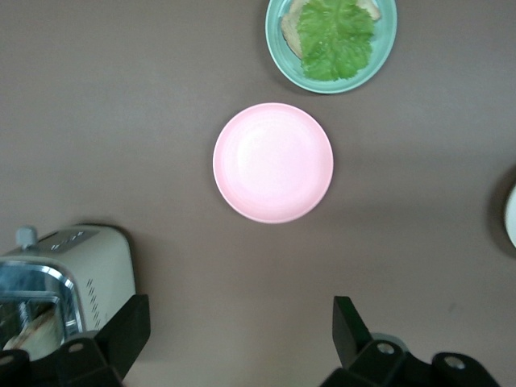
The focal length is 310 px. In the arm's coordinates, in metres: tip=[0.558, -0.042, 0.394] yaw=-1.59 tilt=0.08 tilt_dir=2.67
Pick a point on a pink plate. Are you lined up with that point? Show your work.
Pink plate: at (272, 157)
Where the gripper would land: (263, 196)
Gap right in the picture ≈ 0.019 m
Gap up in the picture ≈ 0.067 m
Picture right, in the arm's axes = (cos(yaw), sin(yaw)) = (cos(-1.59), sin(-1.59)) = (-0.019, -1.000)
Picture up, in the arm's axes = (-sin(yaw), cos(yaw)) = (1.000, -0.019)
Move = gap right * picture right + gap up * picture up = 0.019 * (-0.019, -1.000) + 0.067 * (1.000, -0.019) = (0.067, -0.020) m
Goal = tip + move = (0.558, -0.042) + (0.067, -0.020) = (0.625, -0.062) m
Distance to move = sqrt(0.067^2 + (-0.020)^2) = 0.070 m
Lined up (within 0.02 m)? 0.070 >= 0.02, so no
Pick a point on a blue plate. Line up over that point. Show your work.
Blue plate: at (287, 62)
Where the gripper would land: (263, 196)
Gap right in the picture ≈ 0.044 m
Gap up in the picture ≈ 0.219 m
Picture right, in the arm's axes = (cos(yaw), sin(yaw)) = (cos(-1.59), sin(-1.59)) = (-0.019, -1.000)
Picture up, in the arm's axes = (-sin(yaw), cos(yaw)) = (1.000, -0.019)
Move = gap right * picture right + gap up * picture up = 0.044 * (-0.019, -1.000) + 0.219 * (1.000, -0.019) = (0.218, -0.048) m
Goal = tip + move = (0.558, -0.042) + (0.218, -0.048) = (0.776, -0.090) m
Distance to move = sqrt(0.218^2 + (-0.048)^2) = 0.223 m
Lined up before the move (within 0.02 m)? 0.223 >= 0.02, so no
